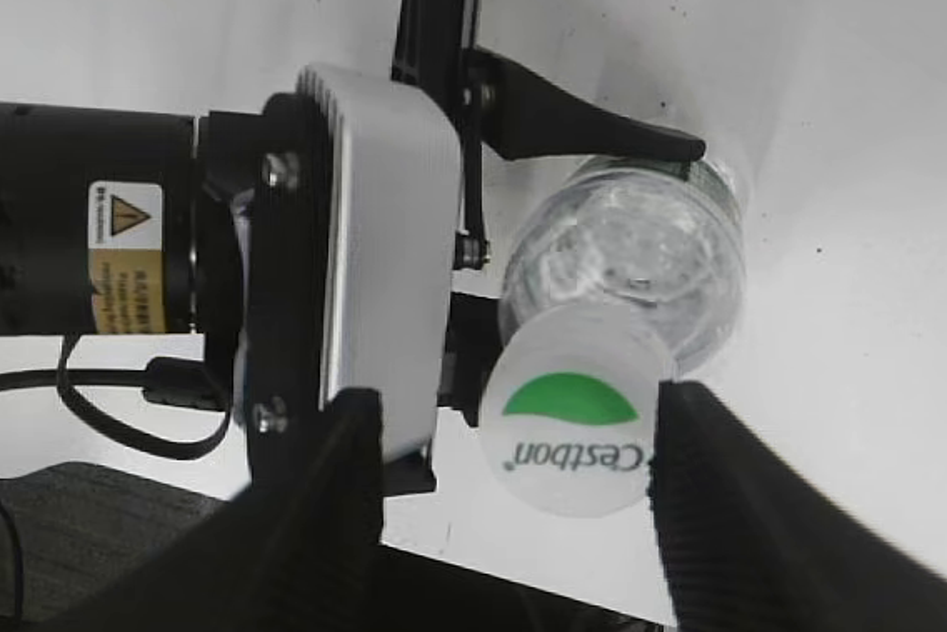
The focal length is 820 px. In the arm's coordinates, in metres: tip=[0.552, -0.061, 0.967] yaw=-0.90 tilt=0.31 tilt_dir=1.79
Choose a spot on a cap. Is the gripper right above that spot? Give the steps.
Cap: at (569, 427)
Spot straight below the gripper: (537, 412)
Error right in the image ≈ 0.005 m
Error up in the image ≈ -0.002 m
Image right, in the arm's axes = (cos(yaw), sin(yaw)) = (cos(-0.90), sin(-0.90)) = (0.622, -0.783)
Image up, in the arm's axes = (-sin(yaw), cos(yaw)) = (0.783, 0.622)
Move = error right × image right + error up × image up = 0.005 × (0.622, -0.783) + (-0.002) × (0.783, 0.622) = (0.002, -0.005) m
Goal = tip + move = (0.552, -0.061) + (0.002, -0.005) = (0.554, -0.066) m
Distance to move = √(0.002² + (-0.005)²) = 0.005 m
Lined up (within 0.02 m)? 0.005 < 0.02, so yes
